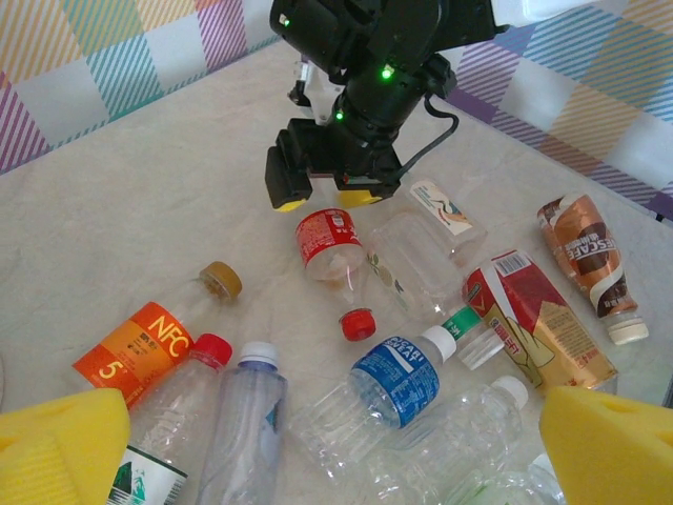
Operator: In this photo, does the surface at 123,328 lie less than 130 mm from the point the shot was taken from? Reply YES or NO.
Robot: NO.
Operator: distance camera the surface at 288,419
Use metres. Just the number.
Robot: 0.352
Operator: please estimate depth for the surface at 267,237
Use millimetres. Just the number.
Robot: 467
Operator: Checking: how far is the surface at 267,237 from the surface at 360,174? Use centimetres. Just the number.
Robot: 14.6
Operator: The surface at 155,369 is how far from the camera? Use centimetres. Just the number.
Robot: 32.6
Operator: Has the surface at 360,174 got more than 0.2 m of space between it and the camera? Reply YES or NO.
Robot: YES.
